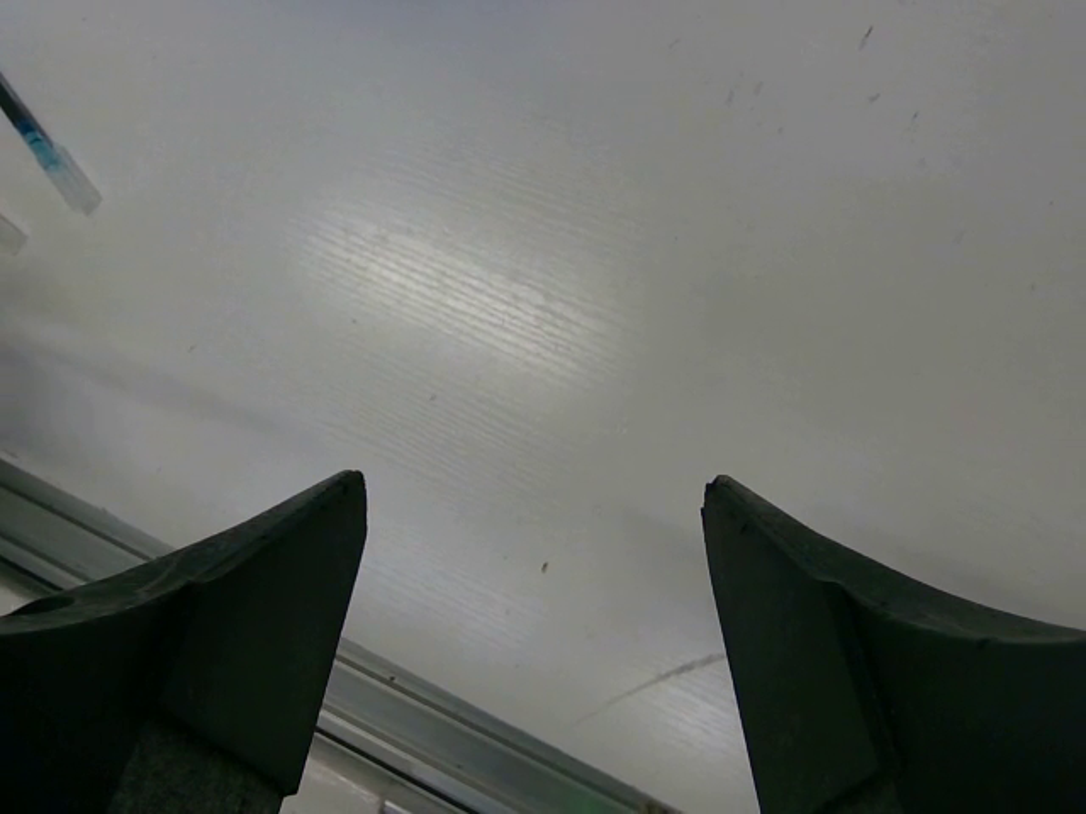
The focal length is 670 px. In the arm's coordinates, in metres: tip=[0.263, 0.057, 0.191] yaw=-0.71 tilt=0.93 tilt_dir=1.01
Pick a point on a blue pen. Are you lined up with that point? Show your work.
Blue pen: pixel (55, 160)
Going straight down, the gripper lands at: (620, 456)
Error right in the picture ~ -0.332 m
Error up in the picture ~ 0.170 m
Picture right, in the arm's axes = (cos(yaw), sin(yaw)) = (cos(-0.71), sin(-0.71)) = (0.758, -0.652)
Picture up, in the arm's axes = (-sin(yaw), cos(yaw)) = (0.652, 0.758)
Move = error right * picture right + error up * picture up = -0.332 * (0.758, -0.652) + 0.170 * (0.652, 0.758) = (-0.141, 0.345) m
Goal = tip + move = (0.263, 0.057) + (-0.141, 0.345) = (0.122, 0.402) m
Length of the move = sqrt((-0.141)**2 + 0.345**2) = 0.373 m
Lined up (within 0.02 m)? 0.373 >= 0.02, so no
